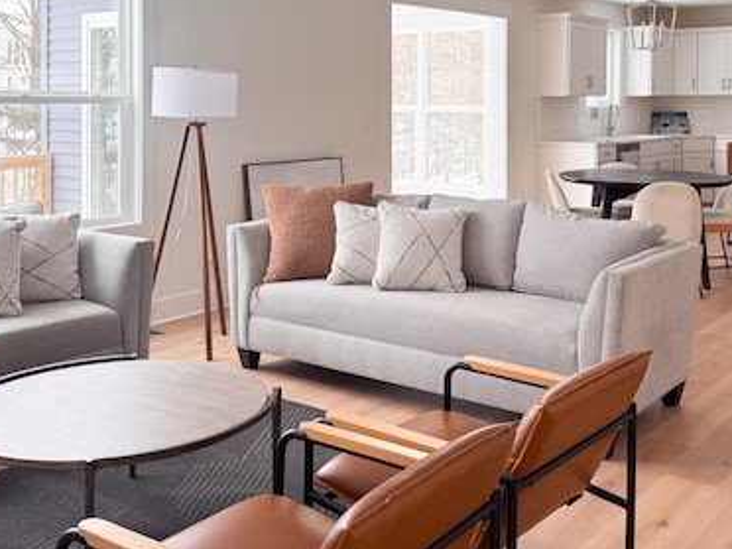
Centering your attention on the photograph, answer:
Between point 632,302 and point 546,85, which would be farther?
point 546,85

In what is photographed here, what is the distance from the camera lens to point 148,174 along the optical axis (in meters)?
5.62

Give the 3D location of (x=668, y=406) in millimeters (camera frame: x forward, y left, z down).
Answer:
(4137, -1290, 562)

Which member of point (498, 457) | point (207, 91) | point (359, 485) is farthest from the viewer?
point (207, 91)

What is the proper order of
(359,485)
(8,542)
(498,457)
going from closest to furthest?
(498,457), (359,485), (8,542)

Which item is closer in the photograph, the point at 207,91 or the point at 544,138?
the point at 207,91

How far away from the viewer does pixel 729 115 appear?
1092 cm

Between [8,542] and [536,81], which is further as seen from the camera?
[536,81]

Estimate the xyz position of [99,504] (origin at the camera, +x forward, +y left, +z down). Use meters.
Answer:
(3.22, 0.85, 0.73)

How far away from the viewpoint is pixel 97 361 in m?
3.22

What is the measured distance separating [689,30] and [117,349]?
28.4 feet

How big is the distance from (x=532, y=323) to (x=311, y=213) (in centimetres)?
141

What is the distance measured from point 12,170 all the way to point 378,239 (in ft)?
6.64

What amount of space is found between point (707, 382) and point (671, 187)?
1.82 meters

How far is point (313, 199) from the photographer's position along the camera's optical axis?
4.73 metres

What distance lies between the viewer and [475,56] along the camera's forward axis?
9074 millimetres

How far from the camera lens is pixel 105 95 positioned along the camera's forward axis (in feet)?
17.8

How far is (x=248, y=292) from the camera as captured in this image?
4679mm

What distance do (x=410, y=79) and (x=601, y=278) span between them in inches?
245

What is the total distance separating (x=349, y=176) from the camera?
278 inches

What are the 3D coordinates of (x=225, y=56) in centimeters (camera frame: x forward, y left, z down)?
(595, 86, -134)

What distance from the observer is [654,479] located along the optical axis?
337 centimetres

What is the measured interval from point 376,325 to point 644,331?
45.0 inches
